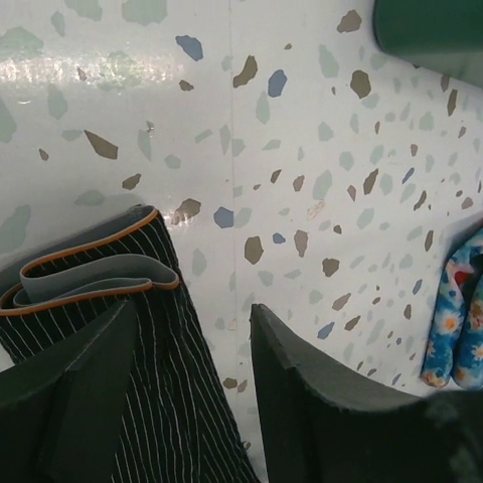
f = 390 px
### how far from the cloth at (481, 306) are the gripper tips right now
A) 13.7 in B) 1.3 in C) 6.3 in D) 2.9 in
A) 13.7 in

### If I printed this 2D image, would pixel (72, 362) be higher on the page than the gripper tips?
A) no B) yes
A) no

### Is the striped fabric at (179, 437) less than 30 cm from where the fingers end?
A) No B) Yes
B) Yes

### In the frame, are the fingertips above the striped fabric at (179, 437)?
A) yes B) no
A) yes

